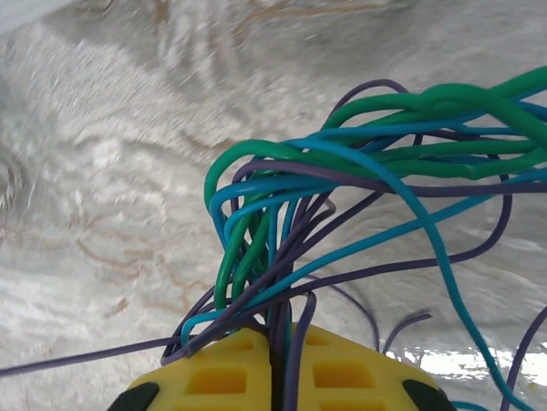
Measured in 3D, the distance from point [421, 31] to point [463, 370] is 0.13 m.
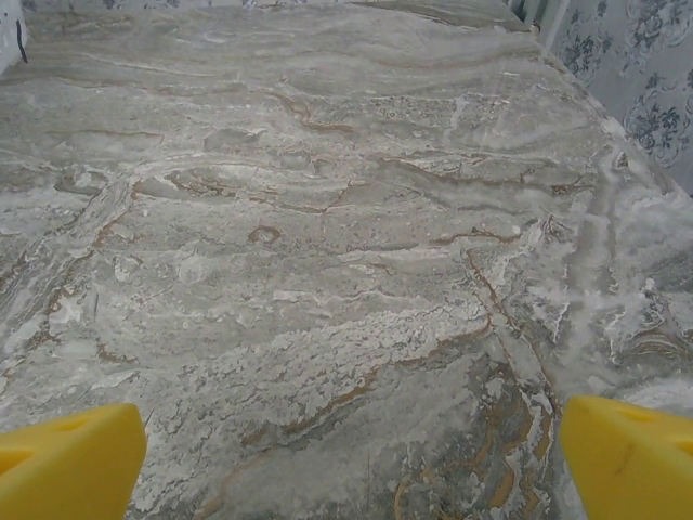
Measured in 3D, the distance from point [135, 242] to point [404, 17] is 0.29 m.
